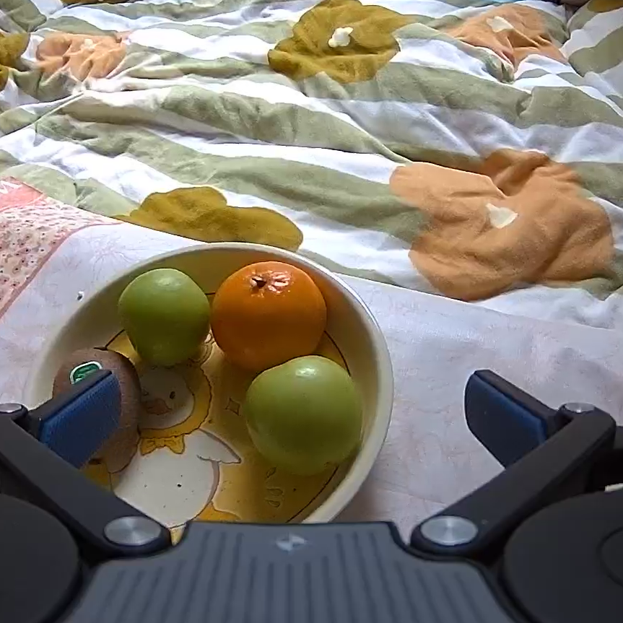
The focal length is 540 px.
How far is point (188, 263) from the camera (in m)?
0.333
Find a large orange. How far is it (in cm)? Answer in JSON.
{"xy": [266, 320], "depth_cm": 27.0}
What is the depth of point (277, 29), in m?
0.996
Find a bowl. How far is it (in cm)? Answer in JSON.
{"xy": [190, 463], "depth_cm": 26.2}
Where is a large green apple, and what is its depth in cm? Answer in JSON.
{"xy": [302, 408], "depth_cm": 22.9}
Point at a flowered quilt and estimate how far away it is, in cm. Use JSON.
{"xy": [539, 160], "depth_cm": 65.3}
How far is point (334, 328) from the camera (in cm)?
29.6
